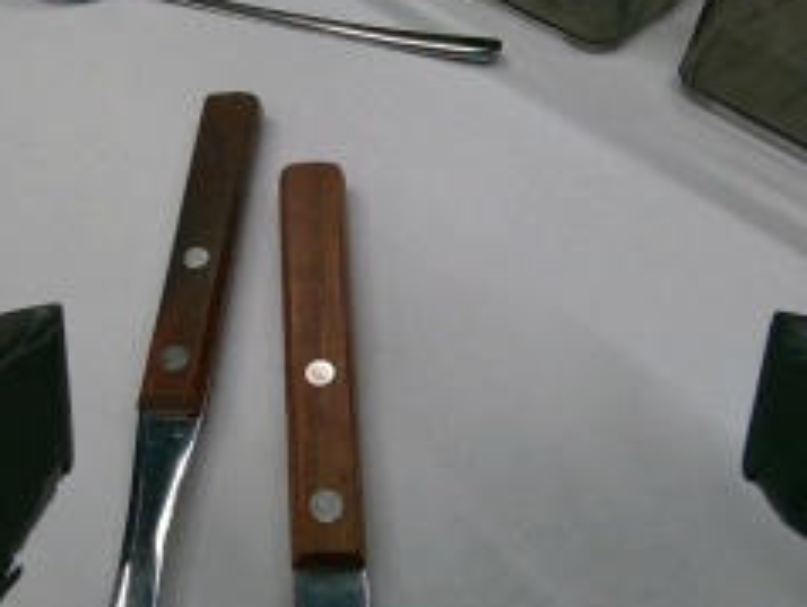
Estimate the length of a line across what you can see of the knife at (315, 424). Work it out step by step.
True size ≈ 1.2 cm
Edges: (289, 425), (354, 423)
Size in pixels = √((354 − 289)² + (425 − 423)²) = 65 px
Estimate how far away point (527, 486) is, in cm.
13.8
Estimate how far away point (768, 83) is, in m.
0.189
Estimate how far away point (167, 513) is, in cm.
13.6
